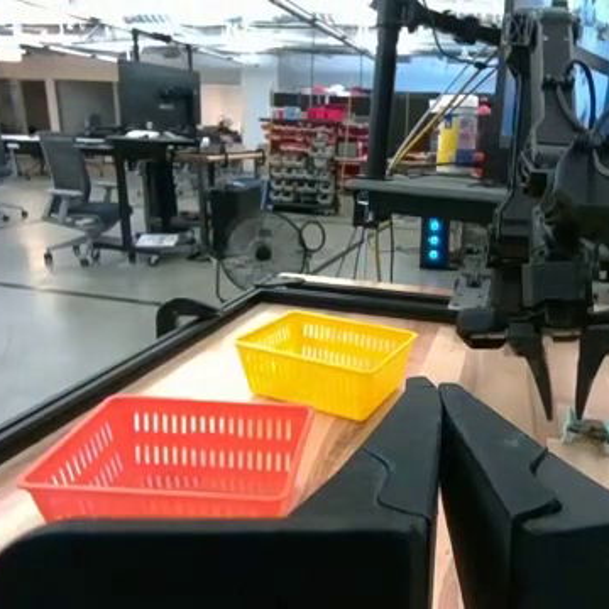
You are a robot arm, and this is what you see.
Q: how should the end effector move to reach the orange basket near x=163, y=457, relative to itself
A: left by 0.183m, down by 0.194m and forward by 0.258m
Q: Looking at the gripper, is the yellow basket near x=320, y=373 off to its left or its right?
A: left
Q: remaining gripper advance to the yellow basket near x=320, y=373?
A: 0.372m
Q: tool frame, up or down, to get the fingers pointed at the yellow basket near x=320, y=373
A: down
